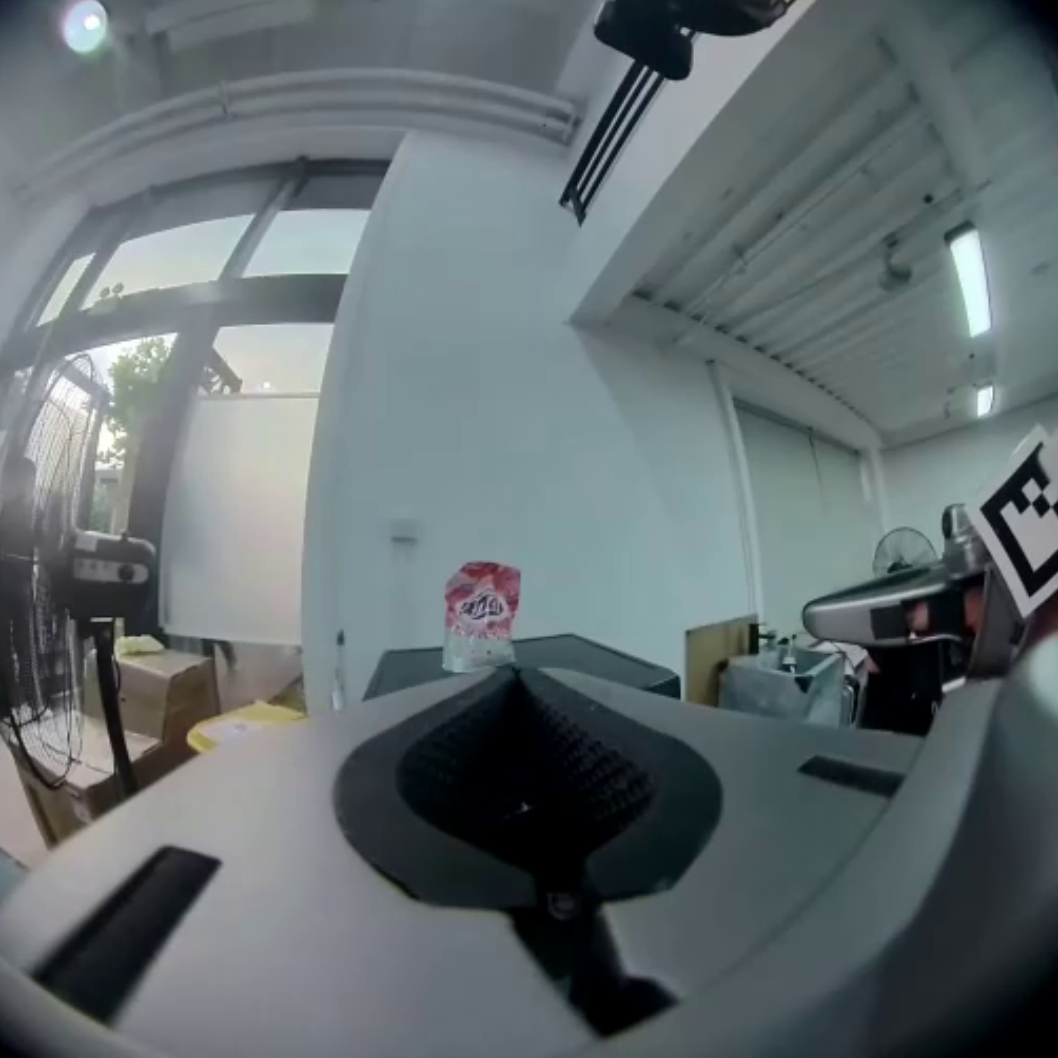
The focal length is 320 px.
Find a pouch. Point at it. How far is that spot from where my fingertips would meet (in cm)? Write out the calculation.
Where the fingertips would meet: at (535, 661), depth ≈ 11.0 cm
Pouch: at (481, 614), depth ≈ 77.2 cm
Ahead = object depth - fingertip depth = 77.2 - 11.0 = 66.2 cm
Right of the fingertips ≈ -8.8 cm
Down from the fingertips ≈ 19.4 cm
Straight-line distance = √(ahead² + right² + down²) = √(66.2² + (-8.8)² + 19.4²) = 69.5 cm
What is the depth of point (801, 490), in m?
2.413
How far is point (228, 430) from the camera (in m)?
1.367
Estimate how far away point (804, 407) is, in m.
2.387
